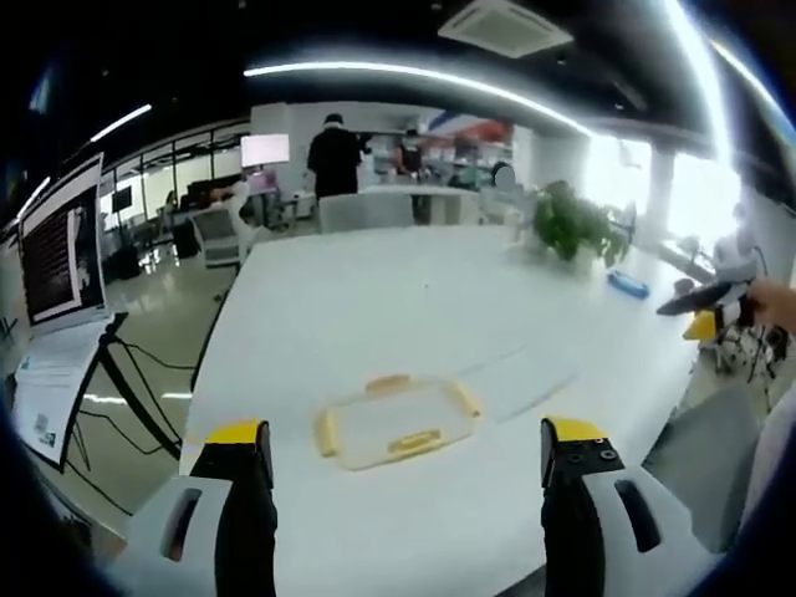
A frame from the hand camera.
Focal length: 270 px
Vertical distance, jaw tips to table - 18 cm
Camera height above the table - 29 cm
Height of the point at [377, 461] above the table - 0 cm
